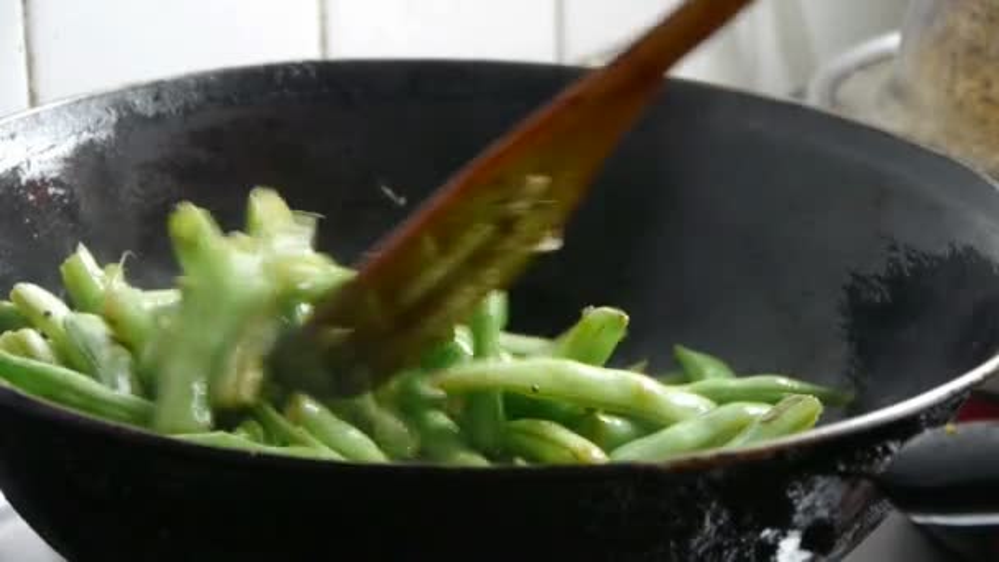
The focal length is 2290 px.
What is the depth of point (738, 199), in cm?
67.1
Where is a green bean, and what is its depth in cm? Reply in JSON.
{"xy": [579, 388], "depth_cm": 57.7}
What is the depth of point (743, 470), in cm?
46.1
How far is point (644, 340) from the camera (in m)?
0.696
